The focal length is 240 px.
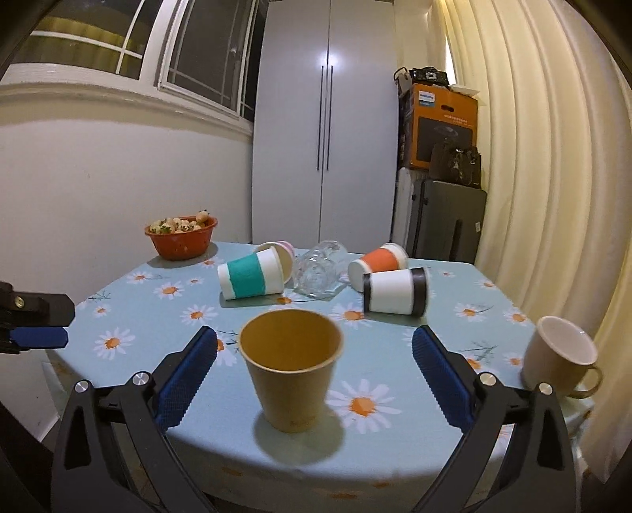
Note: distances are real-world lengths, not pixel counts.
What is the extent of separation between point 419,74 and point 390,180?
767 millimetres

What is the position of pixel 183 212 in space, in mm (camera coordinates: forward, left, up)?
(976, 586, 228)

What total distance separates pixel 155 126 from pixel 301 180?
107.4 centimetres

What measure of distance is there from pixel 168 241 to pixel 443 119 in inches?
57.66

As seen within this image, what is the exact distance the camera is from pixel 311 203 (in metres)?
1.652

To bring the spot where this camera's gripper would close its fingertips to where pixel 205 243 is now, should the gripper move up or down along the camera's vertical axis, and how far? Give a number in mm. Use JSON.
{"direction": "up", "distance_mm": 80}

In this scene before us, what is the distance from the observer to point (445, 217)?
107.5 cm

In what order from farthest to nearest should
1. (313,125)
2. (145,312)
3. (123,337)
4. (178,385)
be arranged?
(313,125)
(145,312)
(123,337)
(178,385)

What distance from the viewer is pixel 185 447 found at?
0.138 meters

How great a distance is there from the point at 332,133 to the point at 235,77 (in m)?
0.783

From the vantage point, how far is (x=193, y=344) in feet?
0.296

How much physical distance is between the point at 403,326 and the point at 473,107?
1.498 metres

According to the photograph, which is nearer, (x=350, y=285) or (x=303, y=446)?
(x=303, y=446)

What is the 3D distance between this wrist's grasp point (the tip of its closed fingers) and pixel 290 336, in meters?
0.060

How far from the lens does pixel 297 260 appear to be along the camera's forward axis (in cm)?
38.2

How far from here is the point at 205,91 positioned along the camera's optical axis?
957 millimetres

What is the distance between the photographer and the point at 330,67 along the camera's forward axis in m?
1.283

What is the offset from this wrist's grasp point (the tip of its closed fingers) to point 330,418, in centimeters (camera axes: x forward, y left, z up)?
(4.8, -1.4, -9.7)

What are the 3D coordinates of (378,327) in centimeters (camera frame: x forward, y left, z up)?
(30.7, -8.7, -8.7)

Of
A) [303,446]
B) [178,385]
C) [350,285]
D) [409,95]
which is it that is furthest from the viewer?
[409,95]

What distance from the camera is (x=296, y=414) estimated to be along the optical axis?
0.146 metres

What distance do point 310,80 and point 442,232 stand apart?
1.318 metres

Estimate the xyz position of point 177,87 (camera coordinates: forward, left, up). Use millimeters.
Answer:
(690, 561, 724)

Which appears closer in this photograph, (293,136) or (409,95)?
(409,95)

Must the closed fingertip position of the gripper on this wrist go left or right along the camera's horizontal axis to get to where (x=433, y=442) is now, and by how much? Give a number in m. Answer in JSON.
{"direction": "right", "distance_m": 0.100}

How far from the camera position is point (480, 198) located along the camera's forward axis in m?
1.004

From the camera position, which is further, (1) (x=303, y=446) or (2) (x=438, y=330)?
(2) (x=438, y=330)
